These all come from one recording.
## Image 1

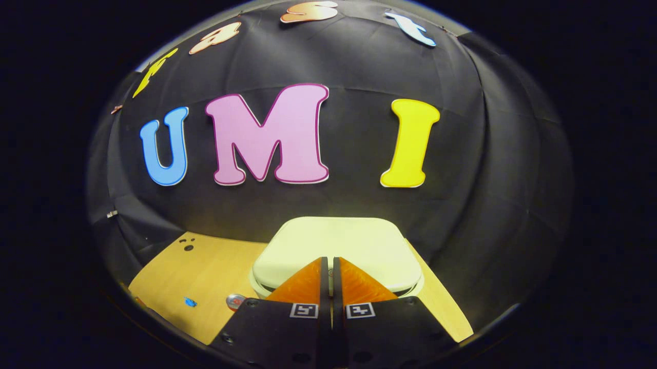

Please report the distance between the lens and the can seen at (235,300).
0.246 m
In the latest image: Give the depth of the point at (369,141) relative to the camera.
0.399 m
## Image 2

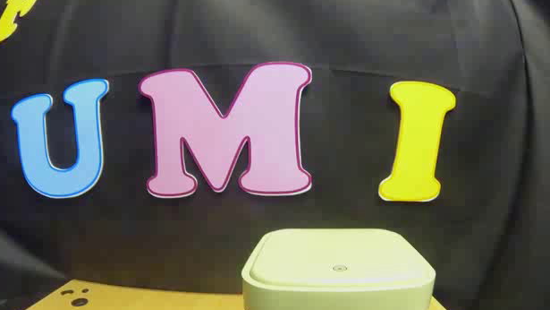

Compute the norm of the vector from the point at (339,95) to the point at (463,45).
0.370 m
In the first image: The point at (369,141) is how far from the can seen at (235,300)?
0.560 m
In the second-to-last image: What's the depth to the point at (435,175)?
0.455 m
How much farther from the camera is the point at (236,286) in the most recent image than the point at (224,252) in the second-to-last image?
0.110 m
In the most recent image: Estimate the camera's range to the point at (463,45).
0.537 m
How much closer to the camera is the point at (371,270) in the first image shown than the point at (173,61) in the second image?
0.383 m
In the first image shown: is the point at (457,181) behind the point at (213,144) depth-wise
Yes
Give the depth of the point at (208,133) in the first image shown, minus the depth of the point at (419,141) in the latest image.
-0.212 m
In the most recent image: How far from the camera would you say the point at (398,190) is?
0.582 m
